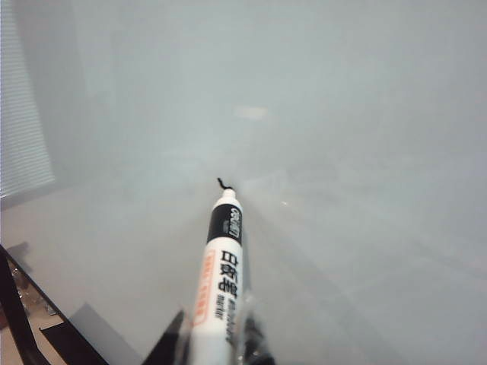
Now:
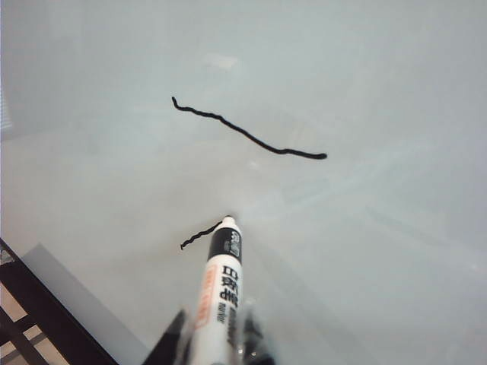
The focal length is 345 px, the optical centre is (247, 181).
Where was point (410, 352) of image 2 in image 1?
out of view
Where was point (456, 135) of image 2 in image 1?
out of view
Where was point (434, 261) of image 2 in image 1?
out of view
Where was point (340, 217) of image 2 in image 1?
[406, 301]
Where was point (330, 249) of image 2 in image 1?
[397, 333]
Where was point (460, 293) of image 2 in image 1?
out of view
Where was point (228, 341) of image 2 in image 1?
on the gripper
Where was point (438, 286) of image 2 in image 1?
out of view
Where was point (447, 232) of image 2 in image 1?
out of view
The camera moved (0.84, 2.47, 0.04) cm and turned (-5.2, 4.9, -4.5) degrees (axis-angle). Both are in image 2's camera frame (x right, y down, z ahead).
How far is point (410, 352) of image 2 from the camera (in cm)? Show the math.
Same point in image 1: out of view, so can't triangulate
Depth by eye ≈ 15.3 cm
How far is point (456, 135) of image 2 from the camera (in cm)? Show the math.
Same point in image 1: out of view, so can't triangulate
Depth by eye ≈ 11.8 cm
